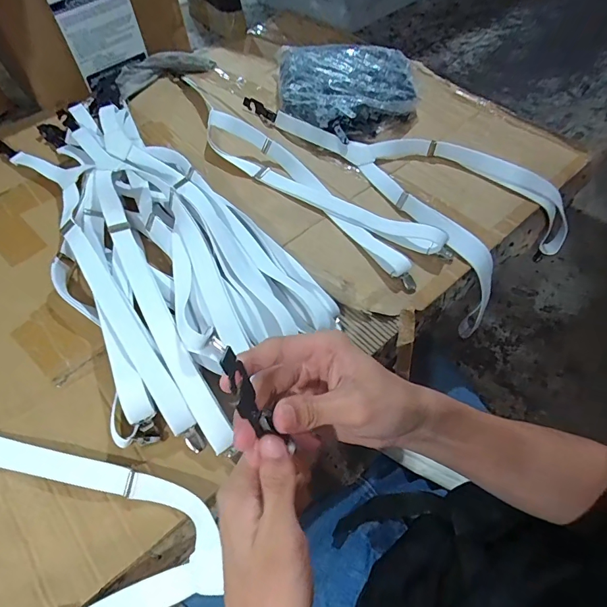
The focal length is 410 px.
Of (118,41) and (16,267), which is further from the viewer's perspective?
(118,41)

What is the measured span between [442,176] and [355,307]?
0.301 meters

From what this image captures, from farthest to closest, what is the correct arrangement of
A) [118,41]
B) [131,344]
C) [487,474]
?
[118,41]
[131,344]
[487,474]

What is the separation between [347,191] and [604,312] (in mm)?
1291

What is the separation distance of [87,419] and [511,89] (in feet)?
3.078

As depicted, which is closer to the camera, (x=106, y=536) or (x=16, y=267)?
(x=106, y=536)

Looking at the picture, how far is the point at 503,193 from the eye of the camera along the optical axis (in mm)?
631

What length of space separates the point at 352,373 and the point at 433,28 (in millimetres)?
1038

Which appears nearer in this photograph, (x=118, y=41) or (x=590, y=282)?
(x=118, y=41)

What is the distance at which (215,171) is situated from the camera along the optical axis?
2.161ft

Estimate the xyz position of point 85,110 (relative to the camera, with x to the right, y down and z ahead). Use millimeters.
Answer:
(-376, -332, 703)

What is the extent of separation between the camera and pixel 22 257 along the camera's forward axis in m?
0.576

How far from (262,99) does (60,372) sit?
22.24 inches

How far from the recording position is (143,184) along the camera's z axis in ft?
1.999

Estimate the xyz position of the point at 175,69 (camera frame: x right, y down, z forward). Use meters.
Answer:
(-0.251, -0.459, 0.802)

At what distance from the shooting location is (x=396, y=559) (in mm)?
413

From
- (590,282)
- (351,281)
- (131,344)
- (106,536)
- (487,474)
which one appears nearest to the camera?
(487,474)

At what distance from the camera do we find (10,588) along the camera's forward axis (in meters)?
0.367

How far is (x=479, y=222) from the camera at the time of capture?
0.603 metres

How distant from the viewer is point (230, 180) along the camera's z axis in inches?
25.58

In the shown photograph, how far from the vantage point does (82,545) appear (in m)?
0.386

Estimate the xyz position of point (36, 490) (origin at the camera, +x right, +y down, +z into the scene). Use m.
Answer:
(-0.266, 0.186, 0.407)

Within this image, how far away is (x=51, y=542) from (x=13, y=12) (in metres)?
0.797
